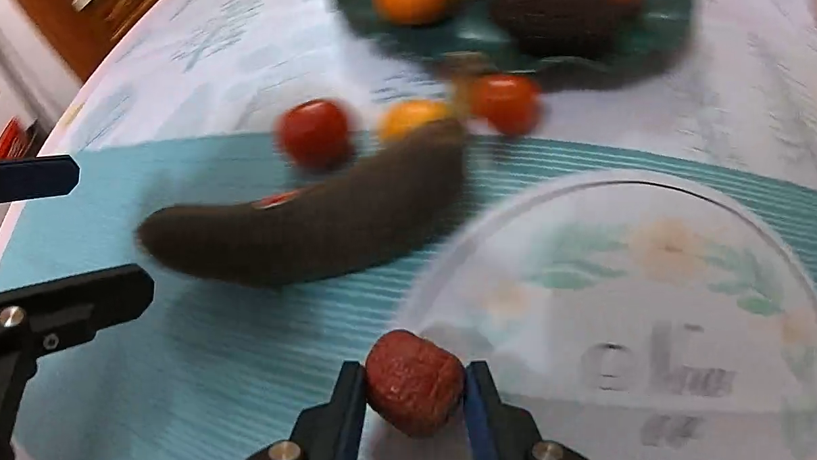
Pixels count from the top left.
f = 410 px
[request] To make 'the wrinkled red fruit at x=413, y=381 is ___ the camera than the reddish fruit at x=312, y=134' false, which would you put in the blank, farther from or closer to?
[reply] farther from
[request] Would the reddish fruit at x=312, y=134 need a longer hook than the wrinkled red fruit at x=413, y=381 to pull it in to the camera?
[reply] yes
[request] After applying np.flipud to the image, which would appear lower, the reddish fruit at x=312, y=134 or the wrinkled red fruit at x=413, y=381?
[reply] the reddish fruit
